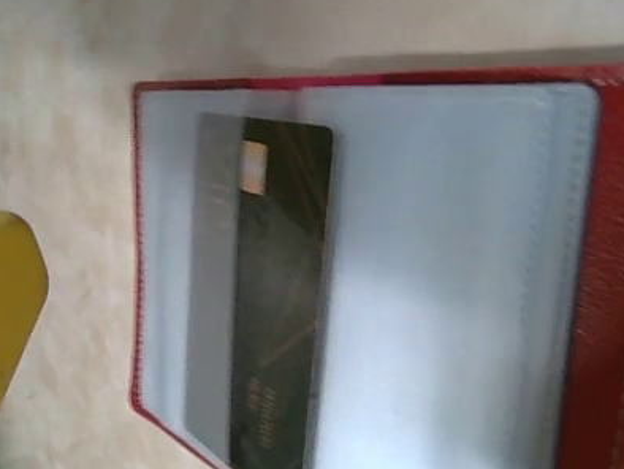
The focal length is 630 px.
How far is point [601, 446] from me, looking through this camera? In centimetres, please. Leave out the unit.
8.7
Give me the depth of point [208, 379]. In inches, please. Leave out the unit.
6.4
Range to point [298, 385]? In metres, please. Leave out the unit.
0.133
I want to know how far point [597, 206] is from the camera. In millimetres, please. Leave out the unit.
88
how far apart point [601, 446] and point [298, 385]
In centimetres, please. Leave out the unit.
6.5
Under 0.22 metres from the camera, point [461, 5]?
Yep
